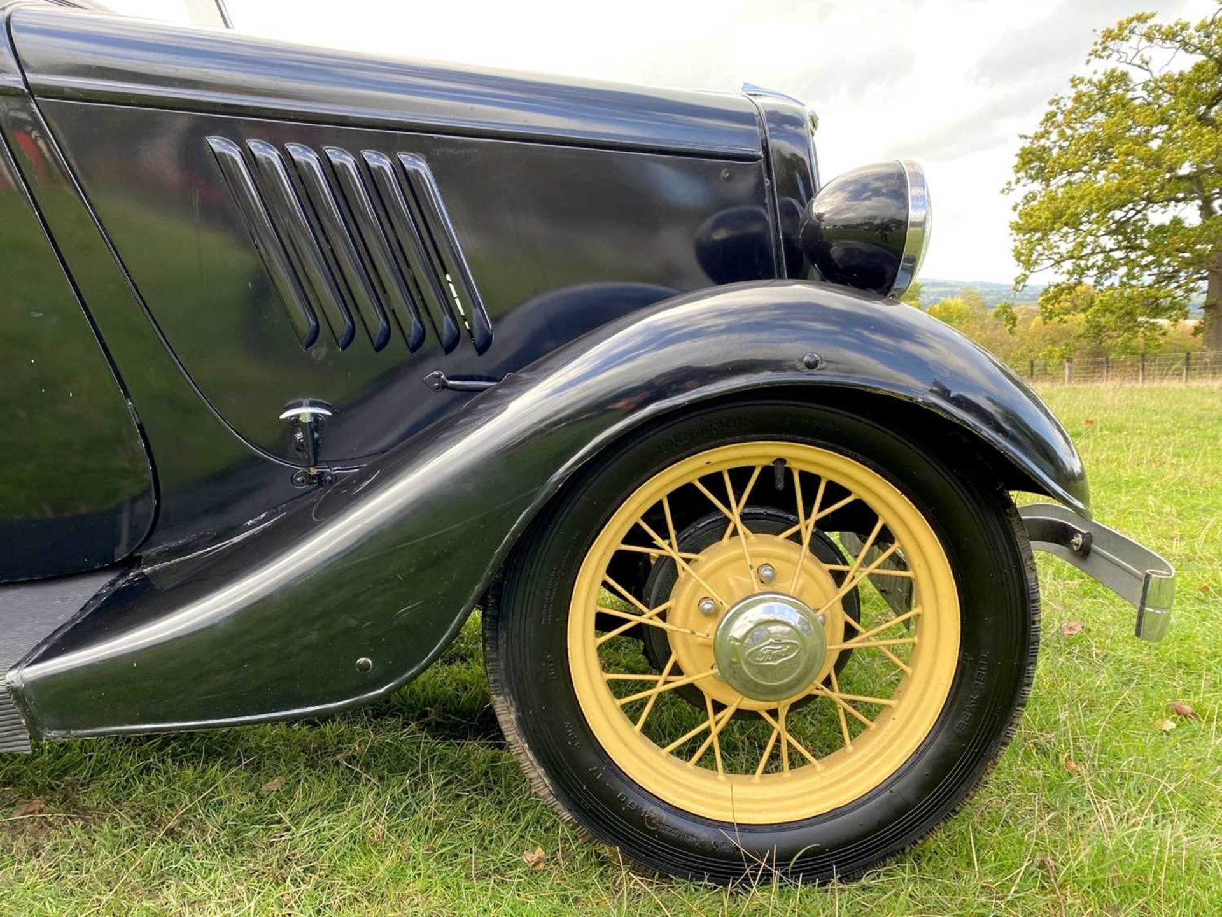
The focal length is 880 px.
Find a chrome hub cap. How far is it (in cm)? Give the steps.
Position in the image: (770, 647)
Opposite edges: (714, 649), (826, 643)
Size in pixels = √((826 - 714)² + (649 - 643)²) = 112 px
True size ≈ 13.4 cm
Depth = focal length × true size / size in pixels = 880 × 13.4 / 112 = 105.3 cm
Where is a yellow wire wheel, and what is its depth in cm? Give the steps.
Position in the image: (765, 636)
Opposite edges: (596, 739), (934, 533)
Size in pixels = √((934 - 596)² + (739 - 533)²) = 396 px
True size ≈ 49.6 cm
Depth = focal length × true size / size in pixels = 880 × 49.6 / 396 = 110.2 cm
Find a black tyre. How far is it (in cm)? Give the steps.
Position in the image: (764, 642)
Opposite edges: (495, 691), (1033, 593)
Size in pixels = √((1033 - 495)² + (691 - 593)²) = 547 px
True size ≈ 66.6 cm
Depth = focal length × true size / size in pixels = 880 × 66.6 / 547 = 107.1 cm
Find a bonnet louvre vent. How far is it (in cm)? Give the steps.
Position in the image: (354, 244)
Opposite edges: (208, 139), (491, 340)
Size in pixels = √((491 - 208)² + (340 - 139)²) = 347 px
True size ≈ 46.5 cm
Depth = focal length × true size / size in pixels = 880 × 46.5 / 347 = 117.9 cm
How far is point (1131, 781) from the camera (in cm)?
123.1
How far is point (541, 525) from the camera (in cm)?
102.0
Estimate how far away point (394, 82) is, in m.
1.139
